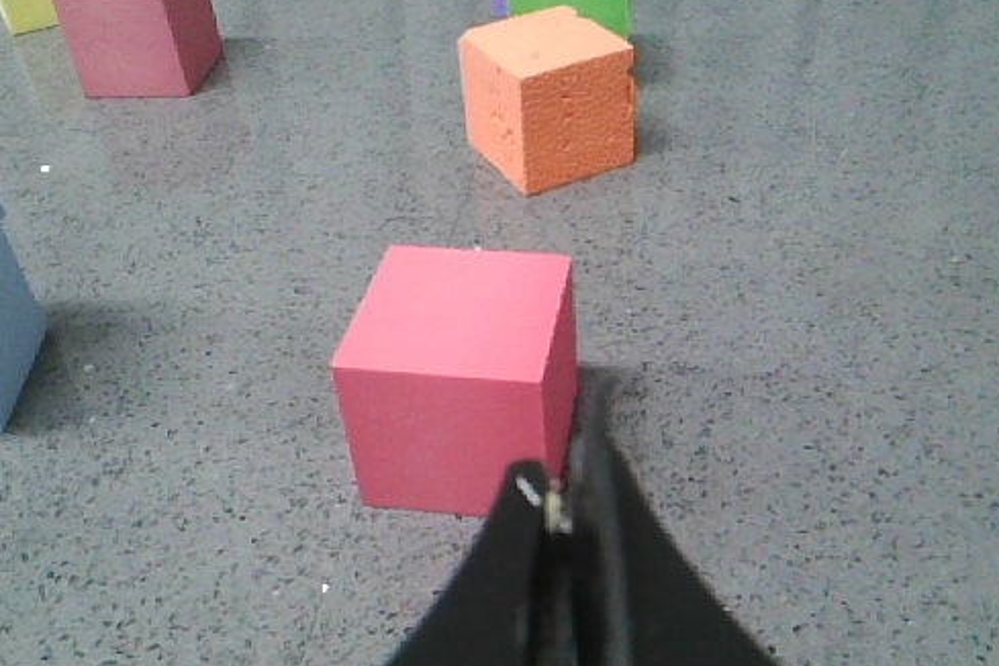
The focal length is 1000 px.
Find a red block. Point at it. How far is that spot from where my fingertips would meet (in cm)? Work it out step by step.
Where the fingertips would meet: at (574, 534), depth ≈ 11.7 cm
Red block: at (458, 352), depth ≈ 28.8 cm
Ahead = object depth - fingertip depth = 28.8 - 11.7 = 17.1 cm
Right of the fingertips ≈ -2.9 cm
Down from the fingertips ≈ -0.5 cm
Straight-line distance = √(ahead² + right² + down²) = √(17.1² + (-2.9)² + (-0.5)²) = 17.4 cm
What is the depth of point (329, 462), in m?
0.336
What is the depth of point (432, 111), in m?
0.538
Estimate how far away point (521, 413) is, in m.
0.286
